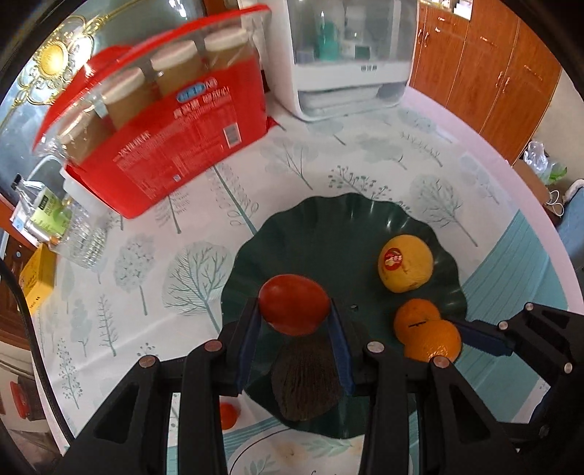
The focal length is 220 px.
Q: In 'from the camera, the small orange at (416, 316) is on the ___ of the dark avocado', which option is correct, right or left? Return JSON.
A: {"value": "right"}
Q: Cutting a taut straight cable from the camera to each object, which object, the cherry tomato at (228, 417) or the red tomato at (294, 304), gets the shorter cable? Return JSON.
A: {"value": "the red tomato"}
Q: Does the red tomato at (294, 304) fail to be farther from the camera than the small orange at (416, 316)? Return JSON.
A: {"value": "yes"}
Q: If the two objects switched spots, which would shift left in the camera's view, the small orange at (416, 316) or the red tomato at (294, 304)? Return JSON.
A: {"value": "the small orange"}
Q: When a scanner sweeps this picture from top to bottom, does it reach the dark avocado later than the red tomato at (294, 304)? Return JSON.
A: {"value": "yes"}
